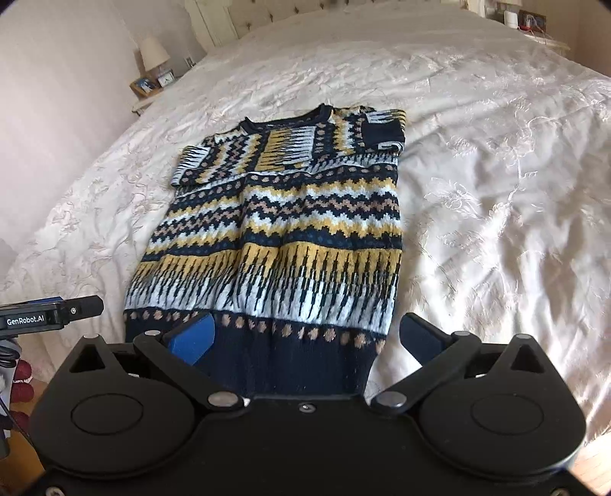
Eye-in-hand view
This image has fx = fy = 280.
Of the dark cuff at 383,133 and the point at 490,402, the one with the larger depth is the dark cuff at 383,133.
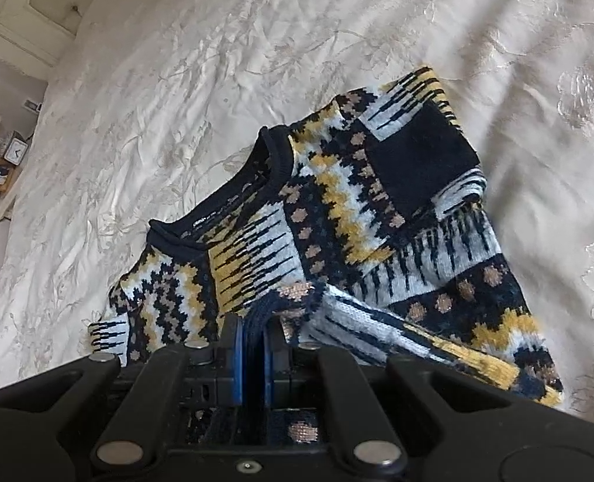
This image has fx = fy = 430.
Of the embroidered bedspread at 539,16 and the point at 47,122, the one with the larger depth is the point at 47,122.
